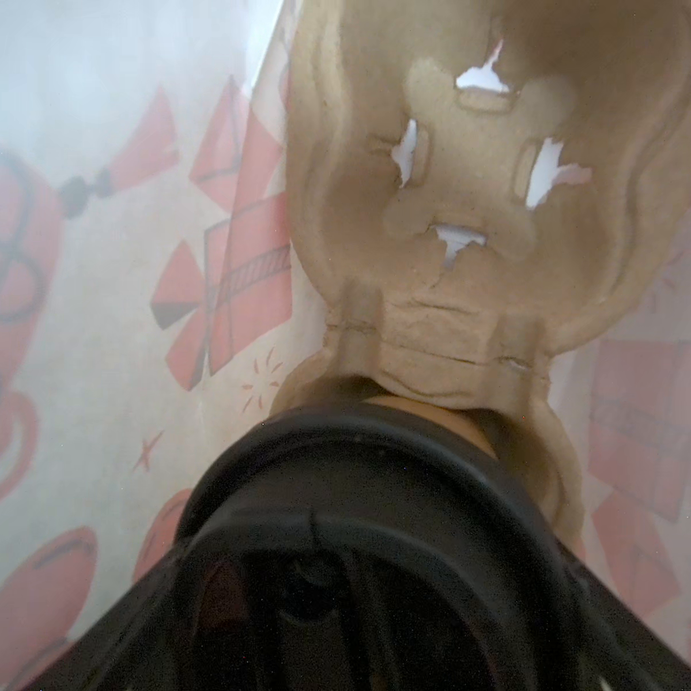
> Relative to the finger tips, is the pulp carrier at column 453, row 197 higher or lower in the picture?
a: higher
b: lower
a
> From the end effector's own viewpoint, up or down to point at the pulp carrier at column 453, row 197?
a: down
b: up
b
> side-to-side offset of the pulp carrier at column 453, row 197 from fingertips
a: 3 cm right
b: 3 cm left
a
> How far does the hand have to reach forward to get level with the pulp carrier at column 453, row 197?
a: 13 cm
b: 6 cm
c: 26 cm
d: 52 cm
b
